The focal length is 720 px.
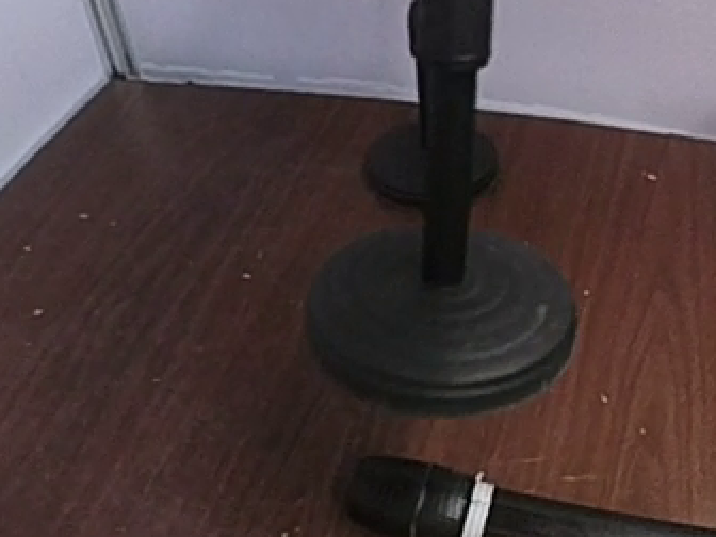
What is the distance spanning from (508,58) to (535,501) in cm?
46.6

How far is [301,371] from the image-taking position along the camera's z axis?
1.509 feet

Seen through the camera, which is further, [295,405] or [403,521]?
[295,405]

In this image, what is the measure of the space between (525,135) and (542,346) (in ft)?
1.288

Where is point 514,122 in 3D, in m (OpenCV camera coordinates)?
(0.140, -0.132, 0.626)

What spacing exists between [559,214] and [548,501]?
0.849 feet

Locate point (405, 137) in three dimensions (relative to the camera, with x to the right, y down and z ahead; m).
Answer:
(0.041, -0.112, 0.606)

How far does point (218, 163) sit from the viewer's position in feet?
2.091

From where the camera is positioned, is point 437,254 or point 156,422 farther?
point 156,422

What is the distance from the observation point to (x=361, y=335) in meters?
0.270

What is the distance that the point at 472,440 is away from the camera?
0.408m

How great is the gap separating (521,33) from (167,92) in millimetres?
376

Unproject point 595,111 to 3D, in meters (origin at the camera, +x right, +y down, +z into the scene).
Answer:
(0.235, -0.156, 0.675)

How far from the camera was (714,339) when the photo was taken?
1.412ft

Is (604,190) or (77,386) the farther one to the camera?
(604,190)

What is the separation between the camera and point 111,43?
31.84 inches

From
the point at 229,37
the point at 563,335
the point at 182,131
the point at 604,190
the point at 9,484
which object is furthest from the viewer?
the point at 229,37

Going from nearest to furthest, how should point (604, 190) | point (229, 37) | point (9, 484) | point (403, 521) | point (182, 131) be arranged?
1. point (403, 521)
2. point (9, 484)
3. point (604, 190)
4. point (182, 131)
5. point (229, 37)

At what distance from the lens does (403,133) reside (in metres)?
0.609

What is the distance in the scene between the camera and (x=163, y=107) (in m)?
0.725

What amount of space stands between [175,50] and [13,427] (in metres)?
0.508

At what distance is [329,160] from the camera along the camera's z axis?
0.617m

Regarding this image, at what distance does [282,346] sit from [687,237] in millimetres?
307
